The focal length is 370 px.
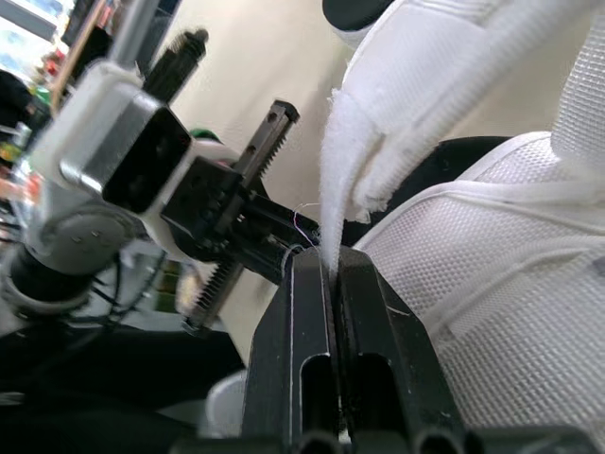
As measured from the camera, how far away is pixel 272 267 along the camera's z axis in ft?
0.52

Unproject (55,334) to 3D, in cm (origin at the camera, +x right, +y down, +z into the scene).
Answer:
(-19.0, 8.0, 27.7)

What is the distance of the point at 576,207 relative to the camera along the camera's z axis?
3.59 inches

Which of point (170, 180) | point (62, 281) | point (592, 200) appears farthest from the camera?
point (62, 281)

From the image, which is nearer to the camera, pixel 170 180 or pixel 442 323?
pixel 442 323

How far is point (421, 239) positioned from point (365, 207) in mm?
48

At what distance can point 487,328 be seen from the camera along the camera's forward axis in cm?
8.8

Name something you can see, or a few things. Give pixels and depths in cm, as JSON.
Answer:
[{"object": "white strap", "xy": [378, 122], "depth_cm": 6.9}]

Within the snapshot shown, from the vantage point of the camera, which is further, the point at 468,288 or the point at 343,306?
the point at 468,288

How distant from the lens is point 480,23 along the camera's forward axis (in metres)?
0.06

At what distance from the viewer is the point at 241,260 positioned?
0.552 feet

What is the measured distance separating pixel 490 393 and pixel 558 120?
0.08 meters

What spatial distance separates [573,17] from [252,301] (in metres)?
0.19

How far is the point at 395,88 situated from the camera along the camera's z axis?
2.68 inches

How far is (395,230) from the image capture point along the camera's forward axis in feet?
0.43

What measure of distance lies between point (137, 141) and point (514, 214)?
118mm

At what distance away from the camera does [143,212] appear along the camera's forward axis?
15.3cm

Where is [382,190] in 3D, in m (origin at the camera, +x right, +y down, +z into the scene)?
(0.015, -0.008, 0.074)
